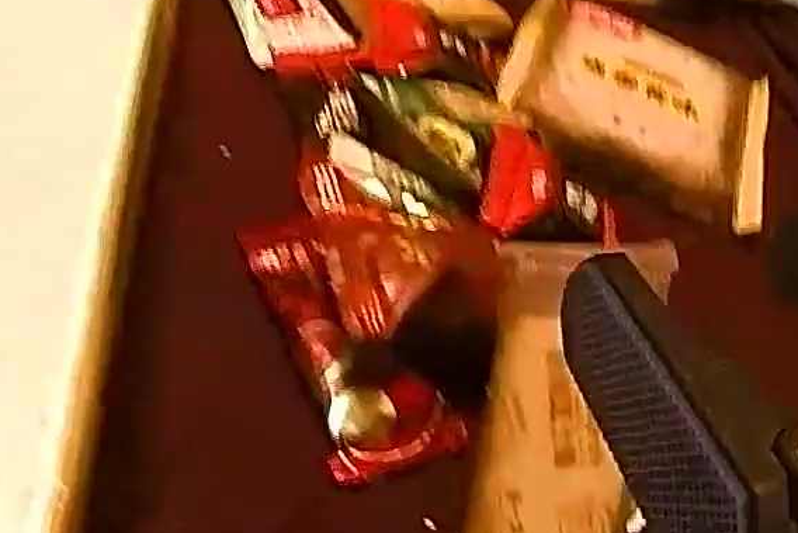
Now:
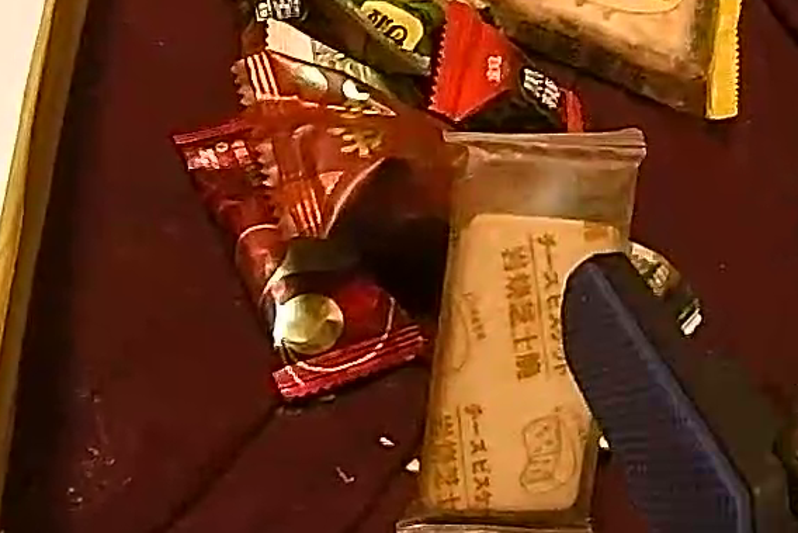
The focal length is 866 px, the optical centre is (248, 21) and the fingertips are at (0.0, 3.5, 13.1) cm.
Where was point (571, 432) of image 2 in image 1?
[602, 518]
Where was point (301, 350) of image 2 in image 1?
[355, 440]
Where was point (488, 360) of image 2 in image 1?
[528, 450]
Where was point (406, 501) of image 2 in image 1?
out of view
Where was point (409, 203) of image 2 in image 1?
[461, 306]
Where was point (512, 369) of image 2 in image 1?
[550, 458]
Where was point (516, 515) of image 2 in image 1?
out of view
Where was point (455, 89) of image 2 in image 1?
[504, 202]
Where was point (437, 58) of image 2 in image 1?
[487, 173]
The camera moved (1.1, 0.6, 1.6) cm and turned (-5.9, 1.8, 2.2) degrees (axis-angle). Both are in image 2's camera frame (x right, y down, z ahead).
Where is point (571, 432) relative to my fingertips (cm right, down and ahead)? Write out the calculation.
In image 1: (602, 518)
Lens distortion: too large to triangulate
Depth ≈ 15.2 cm
Right of the camera ≈ 6.5 cm
Down from the camera ≈ 8.3 cm
Offset = (right, down, depth) − fingertips = (6.5, 8.3, 15.2) − (0.0, 3.5, 13.1) = (6.5, 4.8, 2.1) cm
Would the fingertips close on that exact spot? no
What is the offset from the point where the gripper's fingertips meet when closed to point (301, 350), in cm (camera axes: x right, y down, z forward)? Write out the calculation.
In image 1: (355, 440)
Lens distortion: too large to triangulate
Depth ≈ 17.6 cm
Right of the camera ≈ 1.1 cm
Down from the camera ≈ 7.1 cm
Offset = (right, down, depth) − fingertips = (1.1, 7.1, 17.6) − (0.0, 3.5, 13.1) = (1.1, 3.6, 4.5) cm
Would the fingertips close on that exact spot? no
